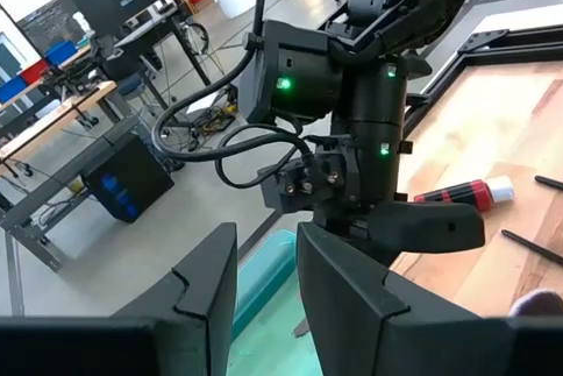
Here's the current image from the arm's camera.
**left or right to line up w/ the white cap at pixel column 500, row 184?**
Looks like right.

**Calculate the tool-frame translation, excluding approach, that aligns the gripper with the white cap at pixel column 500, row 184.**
It's 28.3 centimeters right and 9.9 centimeters down in the gripper's frame.

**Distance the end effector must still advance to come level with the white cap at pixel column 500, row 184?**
The white cap at pixel column 500, row 184 is 28.6 centimeters ahead.

